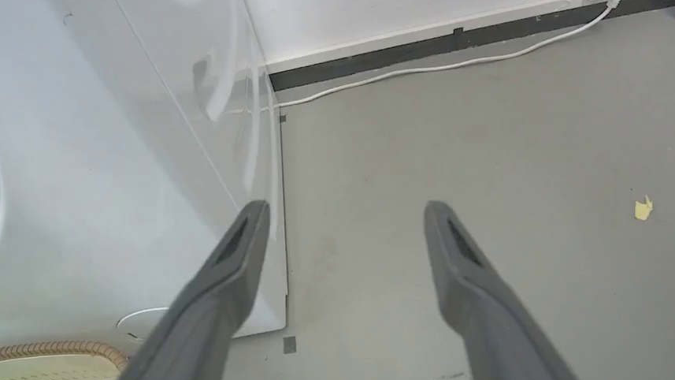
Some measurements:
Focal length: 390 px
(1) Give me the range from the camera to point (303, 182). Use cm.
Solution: Roughly 64.6 centimeters
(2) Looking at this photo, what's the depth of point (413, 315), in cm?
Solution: Roughly 48.3 centimeters
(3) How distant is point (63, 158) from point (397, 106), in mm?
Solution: Roughly 576 millimeters
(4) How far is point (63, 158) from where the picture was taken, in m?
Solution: Roughly 0.250 meters
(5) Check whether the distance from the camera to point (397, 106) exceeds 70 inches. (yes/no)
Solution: No
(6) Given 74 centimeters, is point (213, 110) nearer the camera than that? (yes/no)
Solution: Yes
